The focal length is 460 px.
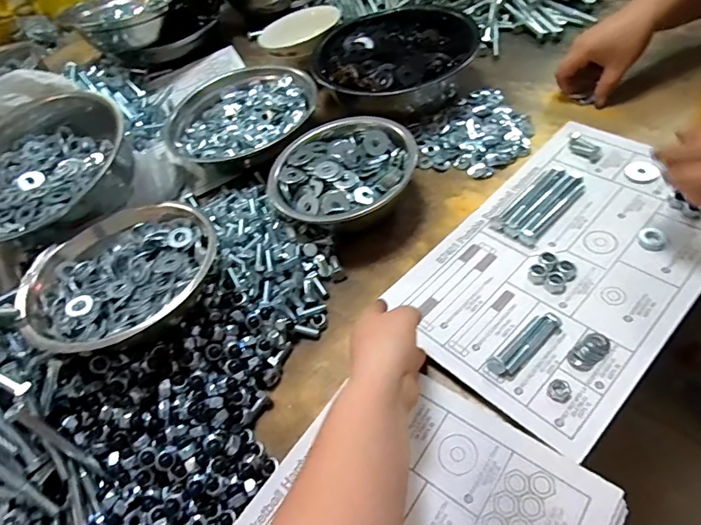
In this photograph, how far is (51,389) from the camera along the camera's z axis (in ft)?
1.279

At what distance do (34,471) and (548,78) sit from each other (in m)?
0.764

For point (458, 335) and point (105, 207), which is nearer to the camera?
point (458, 335)

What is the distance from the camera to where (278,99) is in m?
0.683

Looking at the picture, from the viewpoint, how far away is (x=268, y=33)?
0.773 metres

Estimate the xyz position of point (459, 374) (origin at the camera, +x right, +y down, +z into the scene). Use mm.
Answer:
(97, 99, 404)

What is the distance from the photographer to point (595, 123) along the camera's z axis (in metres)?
0.607

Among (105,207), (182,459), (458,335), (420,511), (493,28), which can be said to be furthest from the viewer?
(493,28)

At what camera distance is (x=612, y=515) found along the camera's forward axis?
31.6 centimetres

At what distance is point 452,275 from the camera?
18.99 inches

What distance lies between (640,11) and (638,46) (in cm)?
4.2

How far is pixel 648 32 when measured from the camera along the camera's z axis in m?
0.568

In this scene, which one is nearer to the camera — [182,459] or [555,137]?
[182,459]

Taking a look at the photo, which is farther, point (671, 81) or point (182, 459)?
point (671, 81)

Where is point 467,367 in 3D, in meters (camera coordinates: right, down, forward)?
(0.105, 0.094, 0.408)

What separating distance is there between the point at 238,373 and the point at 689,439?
3.262 feet

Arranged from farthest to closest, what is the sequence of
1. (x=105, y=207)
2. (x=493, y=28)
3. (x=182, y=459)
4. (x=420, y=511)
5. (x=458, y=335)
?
(x=493, y=28), (x=105, y=207), (x=458, y=335), (x=182, y=459), (x=420, y=511)

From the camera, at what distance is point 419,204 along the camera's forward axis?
1.839 feet

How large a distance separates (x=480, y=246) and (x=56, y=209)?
47.0 centimetres

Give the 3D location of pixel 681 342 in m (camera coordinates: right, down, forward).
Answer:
(0.787, 0.190, 1.085)

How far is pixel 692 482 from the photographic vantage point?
2.973ft

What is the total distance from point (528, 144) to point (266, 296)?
0.387 m

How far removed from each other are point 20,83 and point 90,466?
0.486 meters
